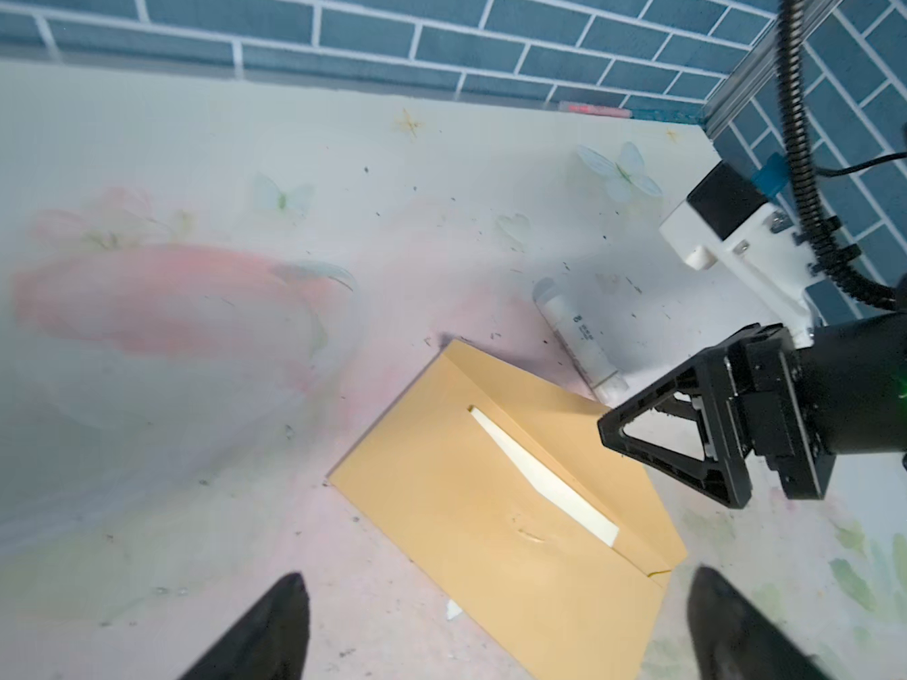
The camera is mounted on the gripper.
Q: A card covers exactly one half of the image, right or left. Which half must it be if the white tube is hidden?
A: right
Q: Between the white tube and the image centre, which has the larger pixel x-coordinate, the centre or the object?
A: the object
